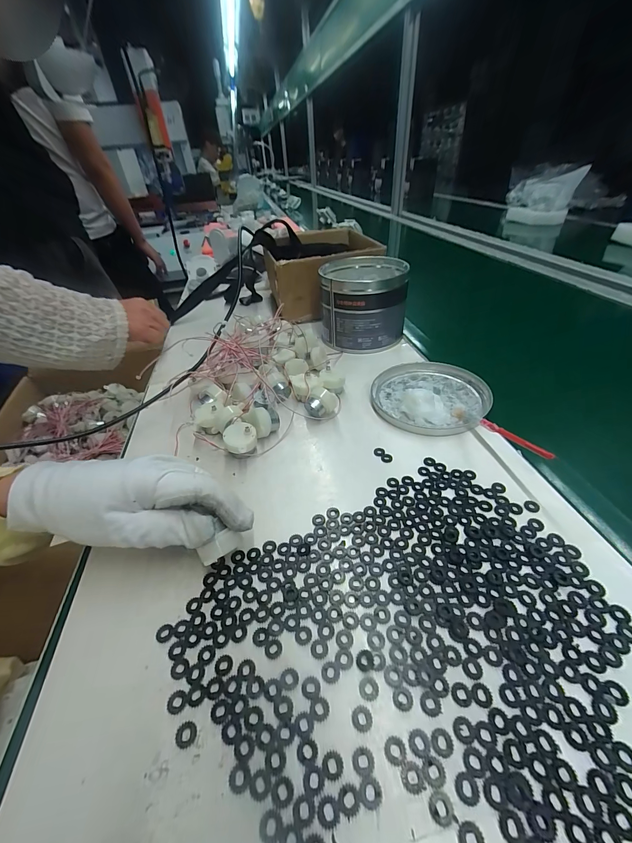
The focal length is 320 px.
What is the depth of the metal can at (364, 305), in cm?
49.4
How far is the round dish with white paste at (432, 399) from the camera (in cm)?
37.5
